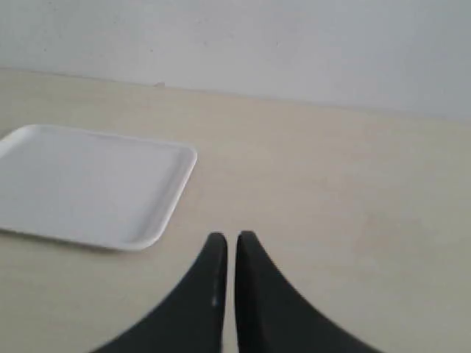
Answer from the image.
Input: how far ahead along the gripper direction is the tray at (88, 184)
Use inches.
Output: 11.9 in
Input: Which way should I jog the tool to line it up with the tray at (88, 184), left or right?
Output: Left
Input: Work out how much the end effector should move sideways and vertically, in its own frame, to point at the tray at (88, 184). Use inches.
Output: Left by 6.8 in, then down by 4.2 in
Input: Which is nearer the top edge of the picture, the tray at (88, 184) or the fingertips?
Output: The tray at (88, 184)
